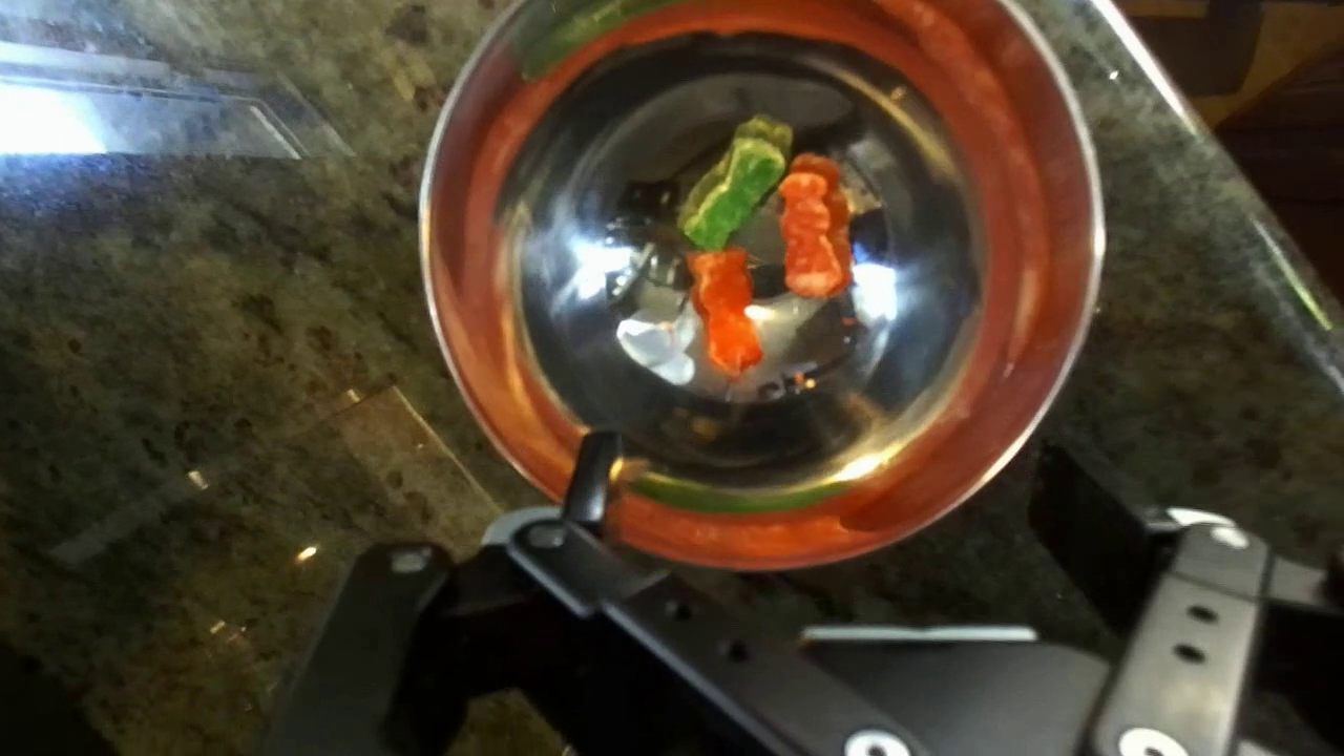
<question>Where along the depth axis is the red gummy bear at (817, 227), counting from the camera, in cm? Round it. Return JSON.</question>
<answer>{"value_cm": 19}</answer>
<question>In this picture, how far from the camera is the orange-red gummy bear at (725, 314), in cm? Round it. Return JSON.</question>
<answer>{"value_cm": 19}</answer>
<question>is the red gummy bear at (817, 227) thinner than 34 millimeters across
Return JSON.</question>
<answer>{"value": true}</answer>
